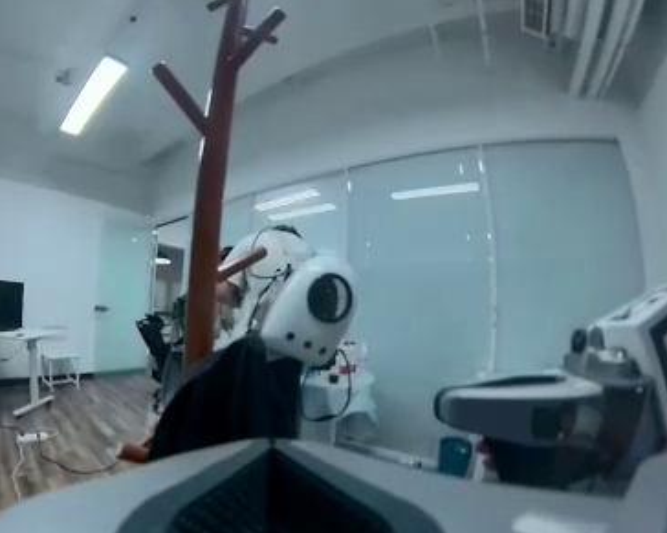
how far away is pixel column 330, row 391 from the camera in this shot
(1) 1.46 meters
(2) 2.97 meters
Answer: (1)
What depth would a depth sensor at the camera report for pixel column 162, row 347?
(1) 5.02 meters
(2) 2.29 meters
Answer: (2)
What depth does the camera see pixel column 446, row 121 at?
(1) 1.29 meters
(2) 2.31 meters
Answer: (2)
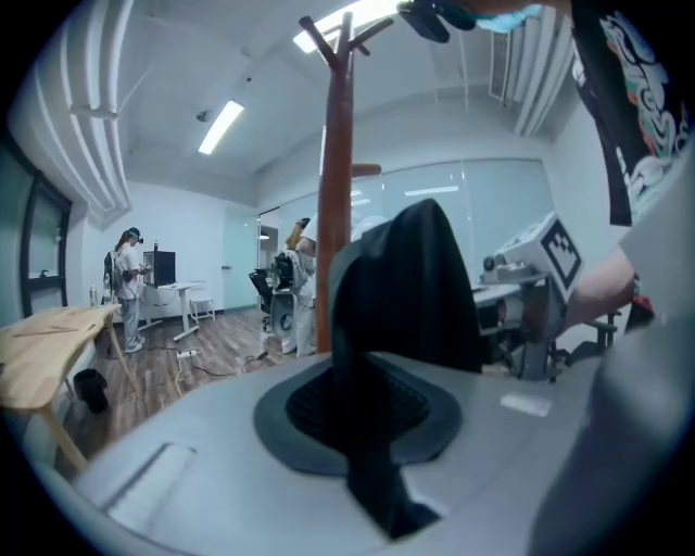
how far away is pixel column 308, row 210 from the camera in this shot
(1) 0.36 meters
(2) 2.89 meters
(3) 0.72 meters
(4) 1.44 meters
Answer: (2)
What depth would a depth sensor at the camera report for pixel column 444, row 282?
(1) 0.17 meters
(2) 0.10 meters
(3) 0.31 meters
Answer: (2)
What depth does the camera see pixel column 425, row 166 at?
(1) 4.06 meters
(2) 1.89 meters
Answer: (2)
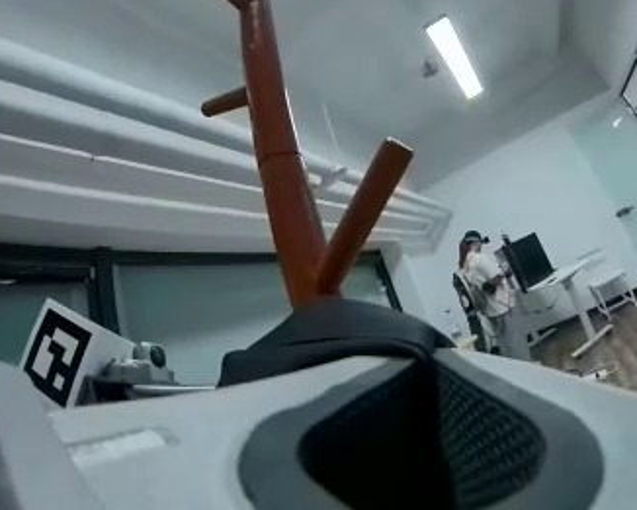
how far away is pixel column 157, row 213 from the camera in this shot
(1) 1.58 meters
(2) 0.77 meters
(3) 0.38 meters
Answer: (1)
What depth would a depth sensor at the camera report for pixel column 188, row 231?
(1) 3.66 meters
(2) 7.88 meters
(3) 1.70 meters
Answer: (3)
What depth does the camera see pixel column 335, row 30 at?
(1) 1.47 meters
(2) 1.02 meters
(3) 2.12 meters
Answer: (3)
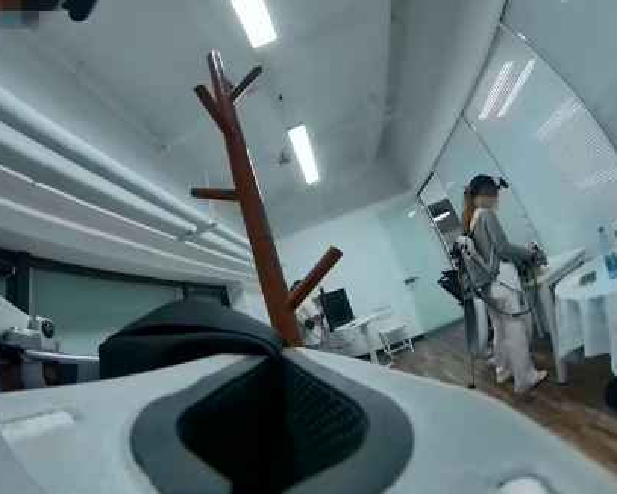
how far away is pixel column 375, row 288 from the camera in this shot
(1) 3.91 meters
(2) 7.87 meters
(3) 1.94 meters
(4) 15.83 meters
Answer: (1)
What depth would a depth sensor at the camera report for pixel column 106, row 140?
(1) 2.81 meters
(2) 1.40 meters
(3) 0.70 meters
(4) 0.35 meters
Answer: (2)
What depth does the camera see pixel column 206, row 178 at?
(1) 1.84 meters
(2) 0.70 meters
(3) 2.98 meters
(4) 1.14 meters
Answer: (3)
